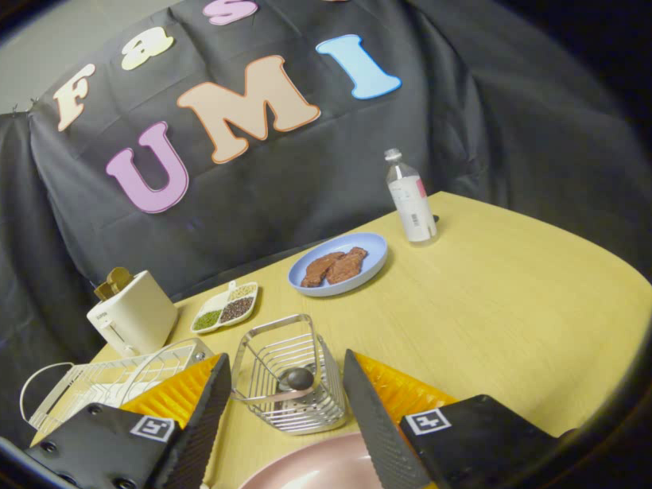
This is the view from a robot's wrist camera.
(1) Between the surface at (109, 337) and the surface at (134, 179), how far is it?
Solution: 24.0 in.
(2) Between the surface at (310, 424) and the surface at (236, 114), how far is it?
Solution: 32.3 in.
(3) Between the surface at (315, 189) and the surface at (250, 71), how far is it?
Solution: 18.8 in.
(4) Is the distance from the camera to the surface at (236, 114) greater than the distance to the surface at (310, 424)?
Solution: Yes.
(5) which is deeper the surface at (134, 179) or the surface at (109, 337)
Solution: The surface at (134, 179).
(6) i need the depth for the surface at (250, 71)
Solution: 23.3 in.
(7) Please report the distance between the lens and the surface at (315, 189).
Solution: 29.3 in.
